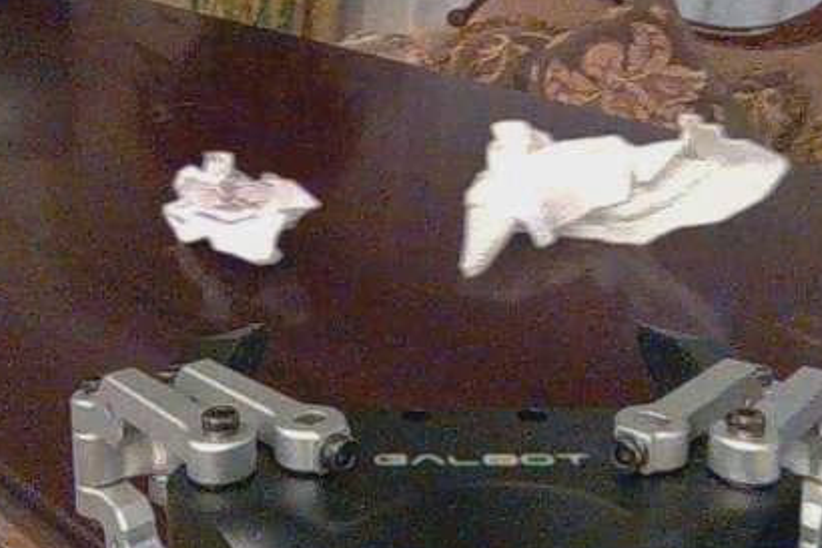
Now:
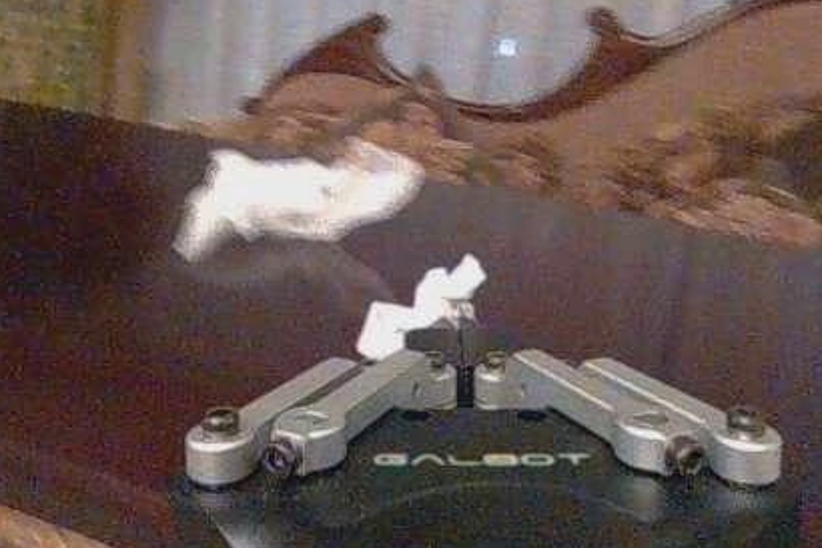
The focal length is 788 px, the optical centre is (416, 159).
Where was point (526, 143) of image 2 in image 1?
[773, 75]
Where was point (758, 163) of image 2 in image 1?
out of view
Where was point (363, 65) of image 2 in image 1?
out of view
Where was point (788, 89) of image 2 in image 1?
out of view
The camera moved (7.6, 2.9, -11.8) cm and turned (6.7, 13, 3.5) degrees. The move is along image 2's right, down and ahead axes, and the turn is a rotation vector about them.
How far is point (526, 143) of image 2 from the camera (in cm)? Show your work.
Match in image 1: (773, 75)
Lens distortion: small
Without the rotation = (773, 75) rotated by (-6.7, -13, -3.5) degrees = (570, 156)
Disparity in x = 570 - 526 = 44 px
Pixels from centre = 570 - 416 = 154 px
Depth = (focal length × move right - pixels from centre × move ahead) / disparity = (788 × 7.6 - 154 × (-11.8)) / 44 = (5988.8 - (-1817.2)) / 44 = 7806 / 44 = 177.4 cm
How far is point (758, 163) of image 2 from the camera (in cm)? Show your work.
Match in image 1: out of view, so can't triangulate
Depth by eye ≈ 148.8 cm
